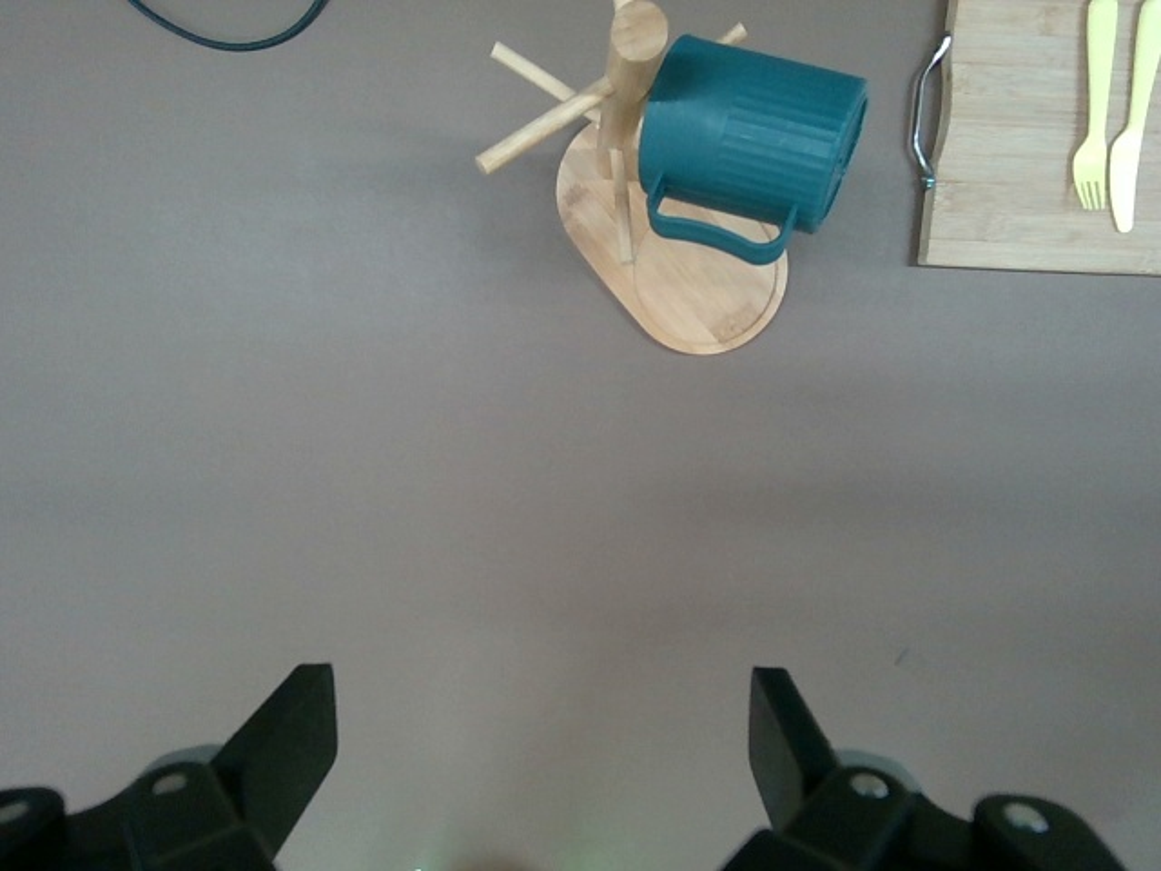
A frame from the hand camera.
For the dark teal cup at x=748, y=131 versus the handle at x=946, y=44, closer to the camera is the dark teal cup.
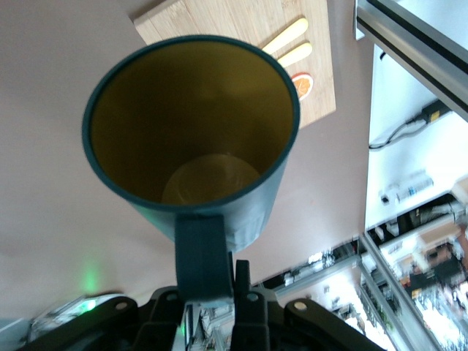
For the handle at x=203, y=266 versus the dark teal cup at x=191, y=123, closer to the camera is the handle.
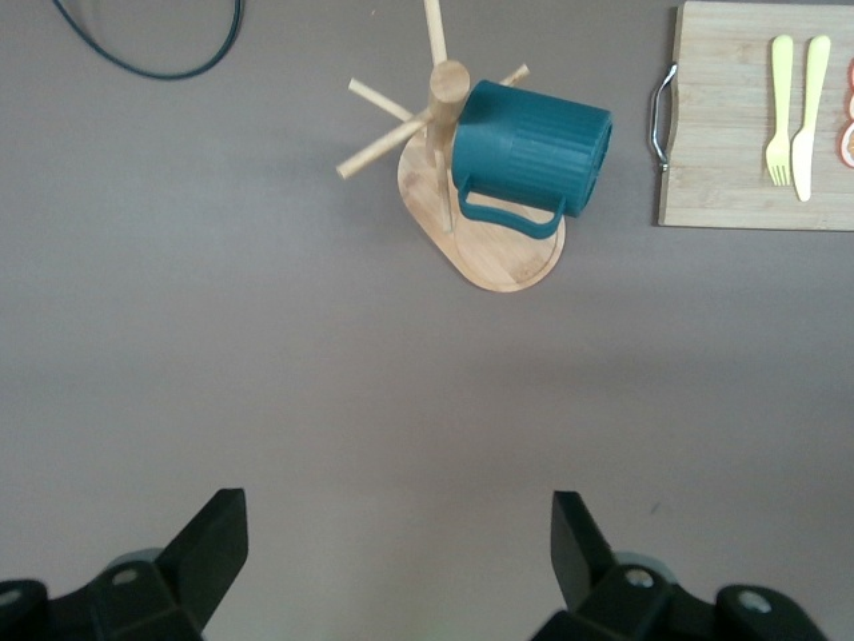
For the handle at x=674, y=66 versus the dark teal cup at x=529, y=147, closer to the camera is the dark teal cup.
